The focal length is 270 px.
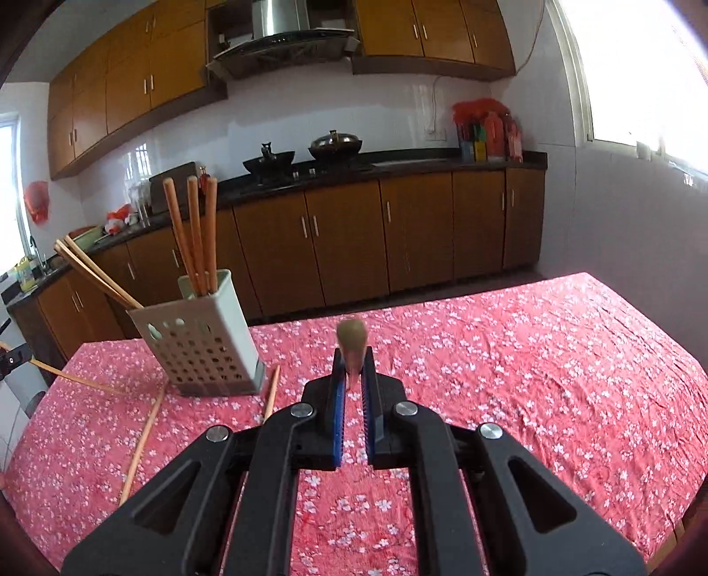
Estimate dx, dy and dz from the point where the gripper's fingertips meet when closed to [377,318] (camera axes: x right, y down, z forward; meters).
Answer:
(0.035, 0.010, 0.290)

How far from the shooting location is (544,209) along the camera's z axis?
4.817 ft

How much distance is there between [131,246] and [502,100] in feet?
8.94

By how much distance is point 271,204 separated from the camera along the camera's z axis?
1.27 meters

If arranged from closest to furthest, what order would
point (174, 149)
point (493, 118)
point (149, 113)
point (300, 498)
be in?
point (300, 498) → point (149, 113) → point (493, 118) → point (174, 149)

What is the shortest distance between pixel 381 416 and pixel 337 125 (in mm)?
1912

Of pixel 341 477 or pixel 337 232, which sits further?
pixel 337 232

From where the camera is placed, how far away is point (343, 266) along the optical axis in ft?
4.86

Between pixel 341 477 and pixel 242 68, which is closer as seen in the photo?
pixel 341 477

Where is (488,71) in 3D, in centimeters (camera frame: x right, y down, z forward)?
(93.6, -150.5, 127.5)

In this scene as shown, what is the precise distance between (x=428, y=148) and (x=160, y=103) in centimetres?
183.6

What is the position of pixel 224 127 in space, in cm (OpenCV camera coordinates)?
(-88.8, -110.1, 148.7)

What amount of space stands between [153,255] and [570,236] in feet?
8.21

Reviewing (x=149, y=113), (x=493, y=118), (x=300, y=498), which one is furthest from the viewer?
(x=493, y=118)

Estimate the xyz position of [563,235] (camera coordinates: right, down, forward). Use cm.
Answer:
(134.6, -34.0, 135.0)

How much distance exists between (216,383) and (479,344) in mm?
342

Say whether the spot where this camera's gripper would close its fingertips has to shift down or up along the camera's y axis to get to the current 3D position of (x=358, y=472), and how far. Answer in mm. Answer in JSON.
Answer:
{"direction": "down", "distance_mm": 127}

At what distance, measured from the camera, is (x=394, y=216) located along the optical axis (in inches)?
54.59

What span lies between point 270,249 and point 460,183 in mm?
1087

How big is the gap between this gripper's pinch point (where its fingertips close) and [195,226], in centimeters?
15.7

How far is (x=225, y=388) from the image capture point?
11.59 inches

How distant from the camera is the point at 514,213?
4.776 feet

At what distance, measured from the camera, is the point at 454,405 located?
25.6 cm

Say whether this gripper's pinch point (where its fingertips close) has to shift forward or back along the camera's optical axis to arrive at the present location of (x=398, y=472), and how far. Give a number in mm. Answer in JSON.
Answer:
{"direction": "forward", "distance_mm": 69}

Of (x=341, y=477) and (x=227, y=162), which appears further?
(x=227, y=162)

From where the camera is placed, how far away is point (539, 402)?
0.23 m

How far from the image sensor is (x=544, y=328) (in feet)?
1.09
